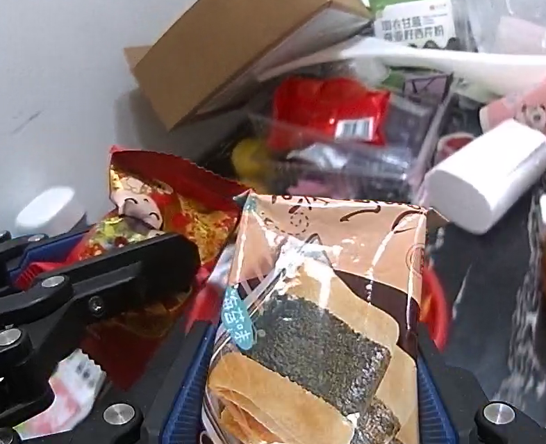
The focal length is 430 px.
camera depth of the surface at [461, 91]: 570 millimeters
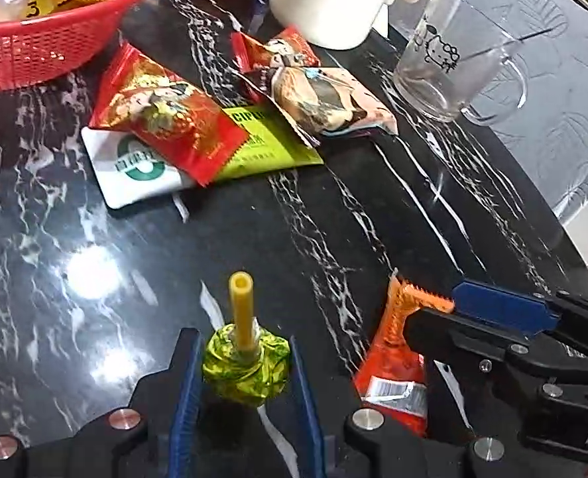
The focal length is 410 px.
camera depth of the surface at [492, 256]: 262 millimeters
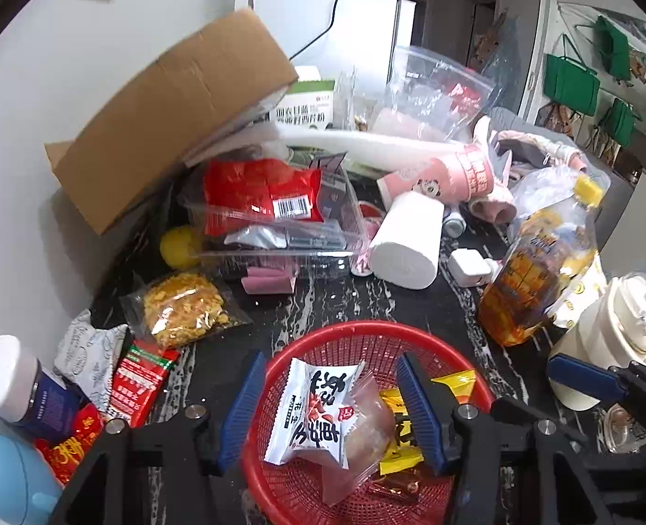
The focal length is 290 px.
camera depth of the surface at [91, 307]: 278 millimeters
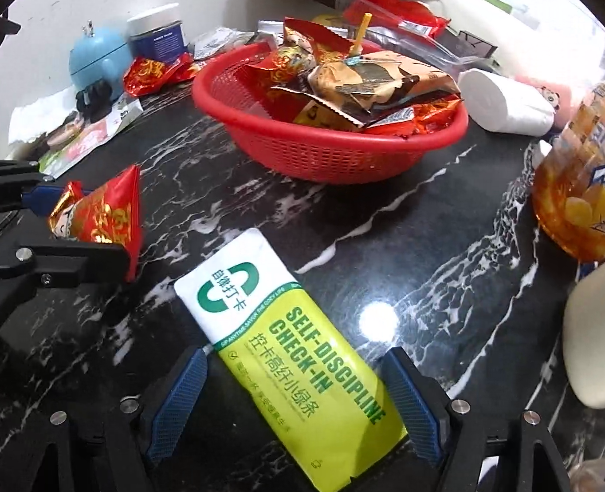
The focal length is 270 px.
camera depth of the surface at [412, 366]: 92 millimeters
